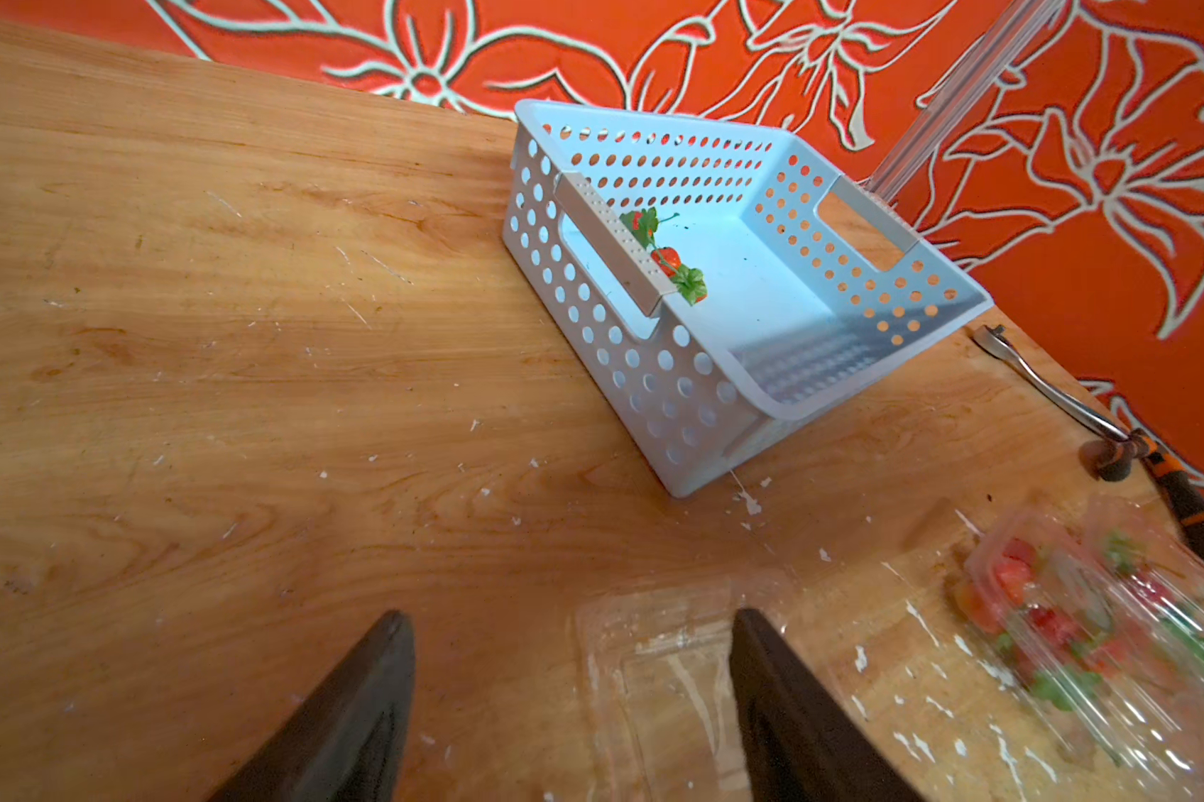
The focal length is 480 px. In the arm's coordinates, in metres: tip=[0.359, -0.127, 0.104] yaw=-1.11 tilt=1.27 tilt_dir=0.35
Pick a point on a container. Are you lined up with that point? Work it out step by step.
Container: pixel (718, 374)
Going straight down, the gripper lands at: (481, 724)
Error right in the picture: about 0.062 m
Error up in the picture: about 0.094 m
Picture right, in the arm's axes = (cos(yaw), sin(yaw)) = (cos(-1.11), sin(-1.11)) = (0.445, -0.896)
Picture up, in the arm's axes = (-sin(yaw), cos(yaw)) = (0.896, 0.445)
Move = error right * picture right + error up * picture up = 0.062 * (0.445, -0.896) + 0.094 * (0.896, 0.445) = (0.112, -0.014) m
New position = tip + move = (0.359, -0.127) + (0.112, -0.014) = (0.471, -0.141) m
Length of the move = sqrt(0.112^2 + (-0.014)^2) = 0.113 m
Lined up (within 0.02 m)? 0.113 >= 0.02, so no
